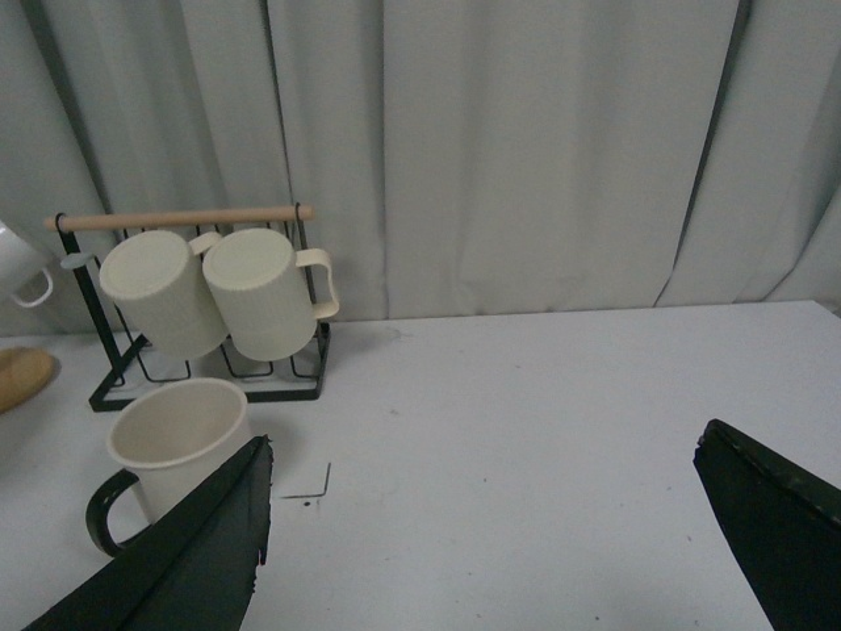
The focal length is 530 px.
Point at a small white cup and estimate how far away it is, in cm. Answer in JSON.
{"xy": [150, 275], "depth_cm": 41.7}
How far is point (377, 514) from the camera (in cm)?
39.7
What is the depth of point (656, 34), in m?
0.462
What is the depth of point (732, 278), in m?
0.630
